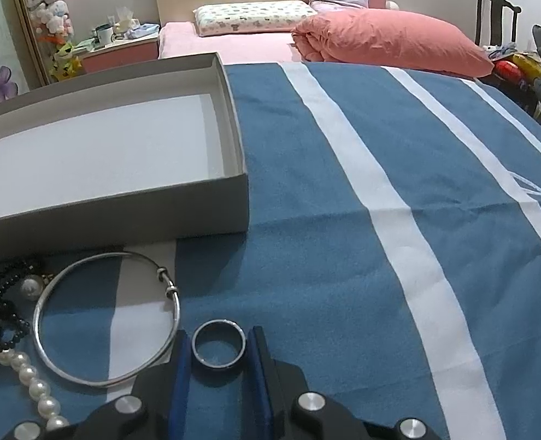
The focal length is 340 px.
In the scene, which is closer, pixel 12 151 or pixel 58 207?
pixel 58 207

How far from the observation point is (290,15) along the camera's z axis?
5.032 feet

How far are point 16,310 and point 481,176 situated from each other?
31.1cm

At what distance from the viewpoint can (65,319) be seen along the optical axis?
4.98 inches

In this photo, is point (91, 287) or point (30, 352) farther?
point (91, 287)

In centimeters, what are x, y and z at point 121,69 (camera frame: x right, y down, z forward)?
(-13.6, -14.9, 27.7)

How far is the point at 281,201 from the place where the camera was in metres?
0.185

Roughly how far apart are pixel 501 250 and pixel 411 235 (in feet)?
0.210

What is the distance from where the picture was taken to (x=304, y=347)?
0.409 feet

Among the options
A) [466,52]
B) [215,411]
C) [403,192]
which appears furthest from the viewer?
[466,52]

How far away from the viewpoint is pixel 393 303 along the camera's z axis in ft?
0.460

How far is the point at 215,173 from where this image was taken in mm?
199

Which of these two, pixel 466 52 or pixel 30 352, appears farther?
pixel 466 52

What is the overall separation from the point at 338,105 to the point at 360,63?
87.7cm

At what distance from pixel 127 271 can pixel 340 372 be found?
0.348 ft

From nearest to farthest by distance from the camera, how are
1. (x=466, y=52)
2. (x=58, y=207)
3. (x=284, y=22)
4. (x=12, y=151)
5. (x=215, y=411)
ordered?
(x=215, y=411)
(x=58, y=207)
(x=12, y=151)
(x=466, y=52)
(x=284, y=22)

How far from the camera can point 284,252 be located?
15.9 centimetres

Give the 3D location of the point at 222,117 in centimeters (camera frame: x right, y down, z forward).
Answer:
(-3.4, -7.7, 24.2)

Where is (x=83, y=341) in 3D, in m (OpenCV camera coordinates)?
(-0.079, 0.051, 0.120)

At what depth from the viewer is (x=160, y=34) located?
1.655 meters

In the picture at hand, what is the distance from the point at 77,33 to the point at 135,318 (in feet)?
7.545

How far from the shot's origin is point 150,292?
0.460 ft
